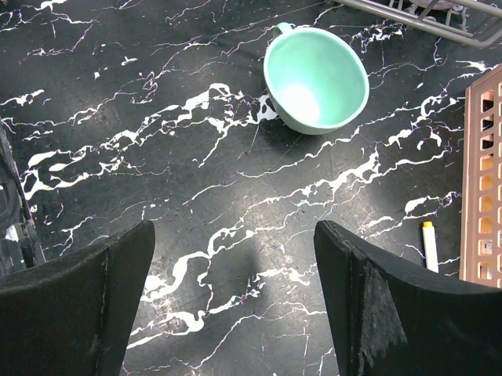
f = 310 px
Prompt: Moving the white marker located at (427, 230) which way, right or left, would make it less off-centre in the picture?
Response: Left.

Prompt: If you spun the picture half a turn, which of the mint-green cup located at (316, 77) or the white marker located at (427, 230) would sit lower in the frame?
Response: The mint-green cup.

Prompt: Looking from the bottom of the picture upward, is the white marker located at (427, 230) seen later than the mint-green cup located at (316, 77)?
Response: No.

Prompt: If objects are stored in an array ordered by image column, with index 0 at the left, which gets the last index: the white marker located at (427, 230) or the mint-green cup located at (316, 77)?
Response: The white marker.

